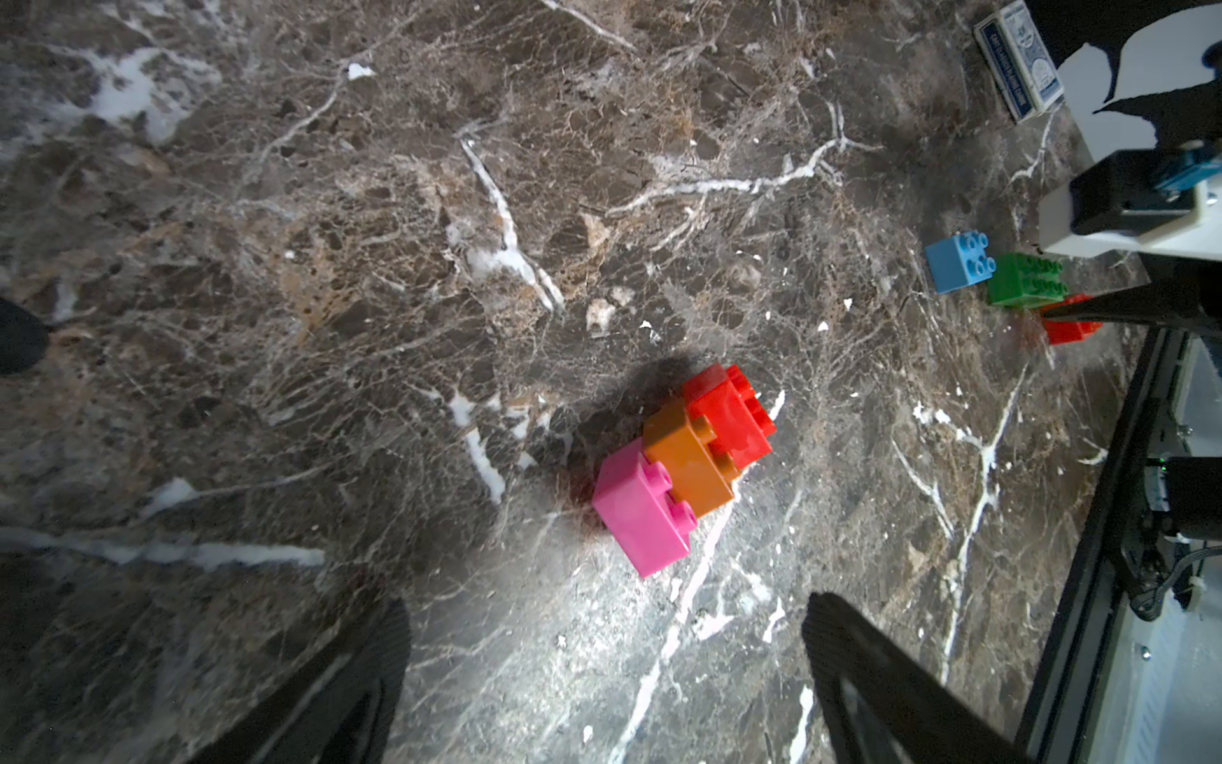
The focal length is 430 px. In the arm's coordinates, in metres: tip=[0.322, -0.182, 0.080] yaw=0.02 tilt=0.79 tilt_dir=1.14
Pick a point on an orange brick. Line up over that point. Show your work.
Orange brick: pixel (702, 473)
Going straight down, the gripper lands at: (526, 560)
Offset right in the image ~ 0.054 m
Offset up in the image ~ 0.028 m
Image right, in the arm's axes = (cos(yaw), sin(yaw)) = (cos(0.02), sin(0.02)) = (1.000, 0.020)
Image up, in the arm's axes = (-sin(yaw), cos(yaw)) = (-0.020, 1.000)
Move = offset right * image right + offset up * image up = 0.054 * (1.000, 0.020) + 0.028 * (-0.020, 1.000) = (0.053, 0.029) m
New position = tip + move = (0.322, -0.182) + (0.053, 0.029) = (0.375, -0.153) m
Distance to move = sqrt(0.053**2 + 0.029**2) = 0.060 m
Lined up before moving (within 0.02 m)? 0.060 >= 0.02, so no
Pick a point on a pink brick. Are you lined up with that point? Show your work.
Pink brick: pixel (651, 523)
Going straight down, the gripper lands at: (526, 560)
Offset right in the image ~ 0.033 m
Offset up in the image ~ 0.013 m
Image right, in the arm's axes = (cos(yaw), sin(yaw)) = (cos(0.02), sin(0.02)) = (1.000, 0.020)
Image up, in the arm's axes = (-sin(yaw), cos(yaw)) = (-0.020, 1.000)
Move = offset right * image right + offset up * image up = 0.033 * (1.000, 0.020) + 0.013 * (-0.020, 1.000) = (0.033, 0.014) m
New position = tip + move = (0.322, -0.182) + (0.033, 0.014) = (0.355, -0.168) m
Distance to move = sqrt(0.033**2 + 0.014**2) = 0.036 m
Lined up (within 0.02 m)? 0.036 >= 0.02, so no
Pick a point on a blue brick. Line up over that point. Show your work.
Blue brick: pixel (961, 263)
Going straight down, the gripper lands at: (526, 560)
Offset right in the image ~ 0.278 m
Offset up in the image ~ 0.153 m
Image right, in the arm's axes = (cos(yaw), sin(yaw)) = (cos(0.02), sin(0.02)) = (1.000, 0.020)
Image up, in the arm's axes = (-sin(yaw), cos(yaw)) = (-0.020, 1.000)
Move = offset right * image right + offset up * image up = 0.278 * (1.000, 0.020) + 0.153 * (-0.020, 1.000) = (0.275, 0.159) m
New position = tip + move = (0.322, -0.182) + (0.275, 0.159) = (0.597, -0.023) m
Distance to move = sqrt(0.275**2 + 0.159**2) = 0.318 m
Lined up before moving (within 0.02 m)? 0.318 >= 0.02, so no
